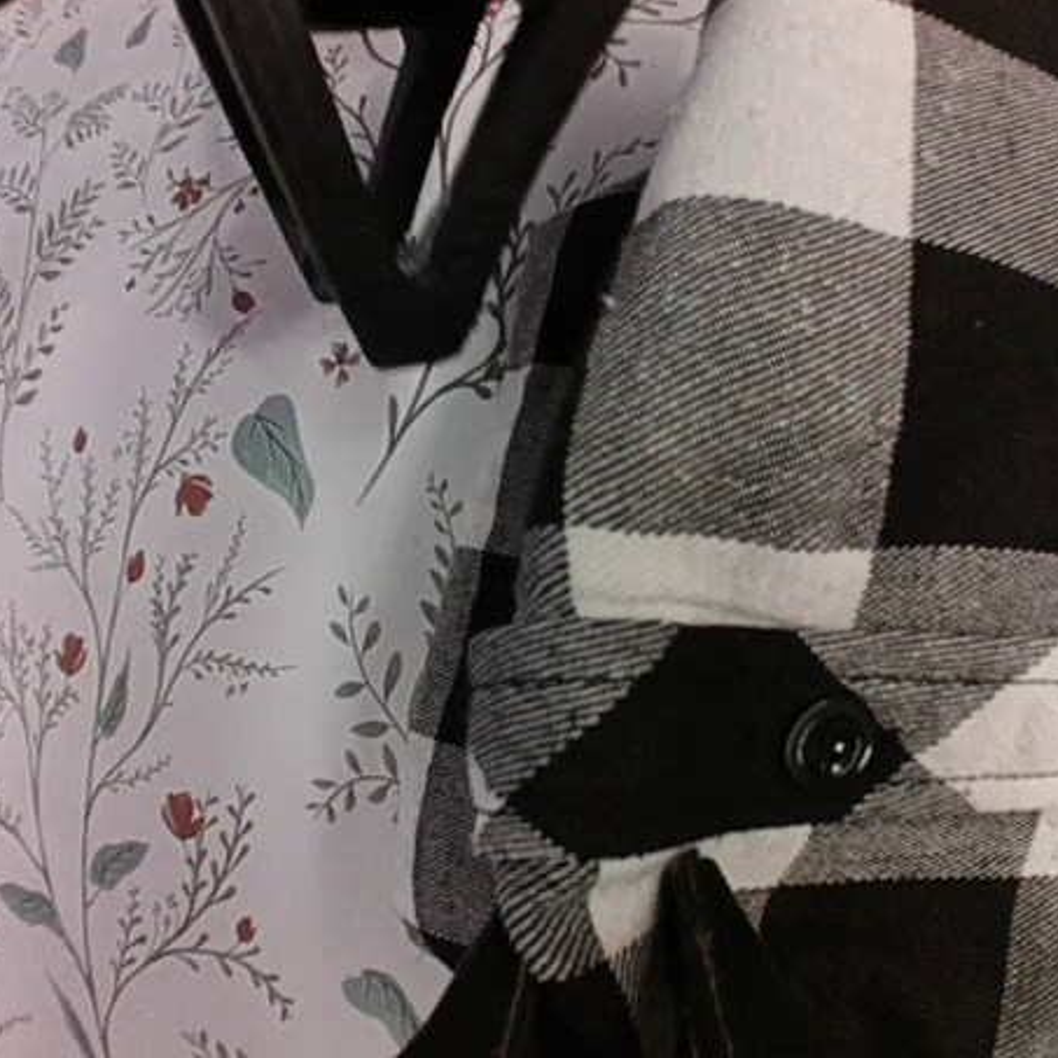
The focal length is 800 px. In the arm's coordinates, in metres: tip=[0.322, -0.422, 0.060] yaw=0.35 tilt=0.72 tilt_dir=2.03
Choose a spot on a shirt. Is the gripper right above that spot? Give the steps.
Shirt: at (893, 697)
Going straight down, the gripper lands at: (617, 889)
Gap right in the picture ≈ 0.034 m
Gap up in the picture ≈ 0.024 m
Picture right, in the arm's axes = (cos(yaw), sin(yaw)) = (cos(0.35), sin(0.35)) = (0.939, 0.343)
Picture up, in the arm's axes = (-sin(yaw), cos(yaw)) = (-0.343, 0.939)
Move = gap right × picture right + gap up × picture up = 0.034 × (0.939, 0.343) + 0.024 × (-0.343, 0.939) = (0.024, 0.034) m
New position = tip + move = (0.322, -0.422) + (0.024, 0.034) = (0.346, -0.388) m
Length of the move = √(0.024² + 0.034²) = 0.042 m
Lined up (within 0.02 m)? 0.042 ≥ 0.02, so no
